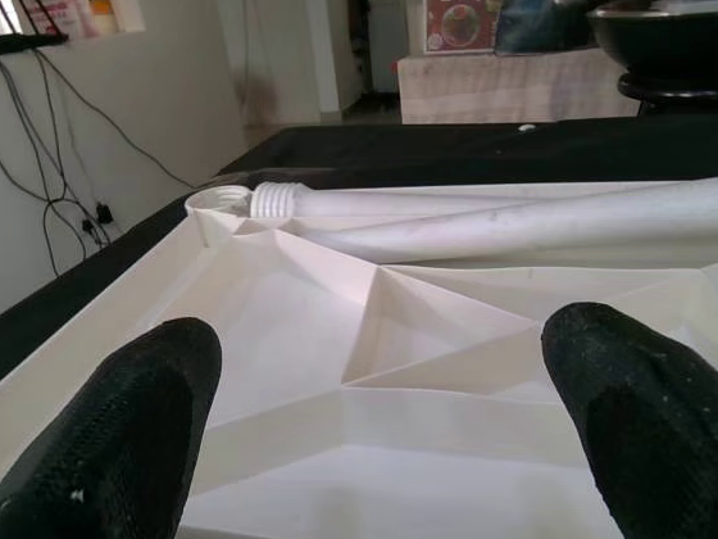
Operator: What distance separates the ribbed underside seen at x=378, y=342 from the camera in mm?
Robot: 266 mm or so.
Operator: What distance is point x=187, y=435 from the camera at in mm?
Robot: 82 mm from the camera.
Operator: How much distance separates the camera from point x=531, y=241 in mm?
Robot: Looks like 307 mm.
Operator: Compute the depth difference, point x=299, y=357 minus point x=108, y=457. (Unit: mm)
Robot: Roughly 206 mm farther from the camera.
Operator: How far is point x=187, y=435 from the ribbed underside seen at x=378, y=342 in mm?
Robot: It comes to 188 mm.
